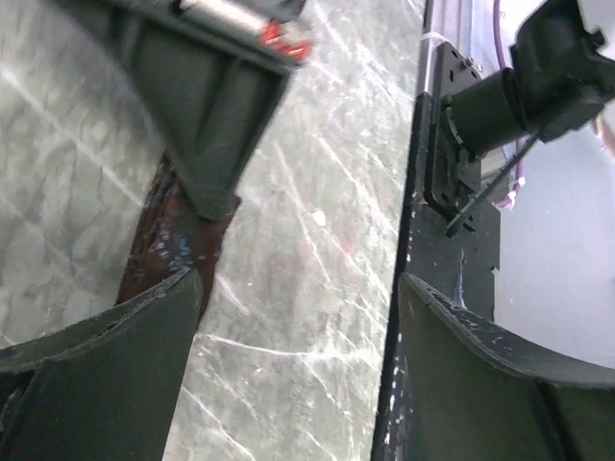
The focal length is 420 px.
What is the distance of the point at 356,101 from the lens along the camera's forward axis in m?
0.323

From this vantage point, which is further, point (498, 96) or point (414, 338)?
point (498, 96)

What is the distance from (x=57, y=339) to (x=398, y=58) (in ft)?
1.213

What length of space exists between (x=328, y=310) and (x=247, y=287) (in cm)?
5.6

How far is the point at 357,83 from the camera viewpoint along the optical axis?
1.088ft

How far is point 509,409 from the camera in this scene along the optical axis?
64 millimetres

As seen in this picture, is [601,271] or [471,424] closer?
[471,424]

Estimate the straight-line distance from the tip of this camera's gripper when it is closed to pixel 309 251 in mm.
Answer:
107

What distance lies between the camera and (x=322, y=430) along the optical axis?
0.229 meters

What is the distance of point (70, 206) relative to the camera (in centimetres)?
18.2

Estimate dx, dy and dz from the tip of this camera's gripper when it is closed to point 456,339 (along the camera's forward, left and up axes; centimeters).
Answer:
(-6.1, -3.6, -0.5)

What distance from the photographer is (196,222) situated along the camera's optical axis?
0.195 m

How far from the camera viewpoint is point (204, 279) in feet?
0.656

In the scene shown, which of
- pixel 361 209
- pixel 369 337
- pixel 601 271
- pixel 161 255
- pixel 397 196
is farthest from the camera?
pixel 601 271

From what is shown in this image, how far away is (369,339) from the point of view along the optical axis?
0.268 metres

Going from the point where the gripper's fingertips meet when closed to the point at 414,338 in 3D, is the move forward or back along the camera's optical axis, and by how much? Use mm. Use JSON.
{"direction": "back", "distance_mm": 24}

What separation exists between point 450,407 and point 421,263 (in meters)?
0.234

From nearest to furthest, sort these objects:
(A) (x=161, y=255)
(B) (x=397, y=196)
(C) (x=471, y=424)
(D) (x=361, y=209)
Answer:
(C) (x=471, y=424)
(A) (x=161, y=255)
(D) (x=361, y=209)
(B) (x=397, y=196)

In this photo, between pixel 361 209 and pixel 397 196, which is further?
pixel 397 196

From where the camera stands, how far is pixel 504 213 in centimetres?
42.8

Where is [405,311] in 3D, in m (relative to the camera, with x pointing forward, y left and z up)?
(0.138, -0.033, -0.027)

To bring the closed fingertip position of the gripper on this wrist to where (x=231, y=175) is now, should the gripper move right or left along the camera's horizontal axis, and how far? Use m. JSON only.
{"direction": "left", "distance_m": 0.032}

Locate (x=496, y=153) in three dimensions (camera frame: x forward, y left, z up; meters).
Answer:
(0.410, -0.189, 0.077)

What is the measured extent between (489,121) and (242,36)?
0.269m

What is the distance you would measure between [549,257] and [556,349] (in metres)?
0.105

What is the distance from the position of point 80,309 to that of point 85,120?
0.287 feet

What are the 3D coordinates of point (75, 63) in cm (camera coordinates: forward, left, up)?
(19.8, 11.1, 7.9)
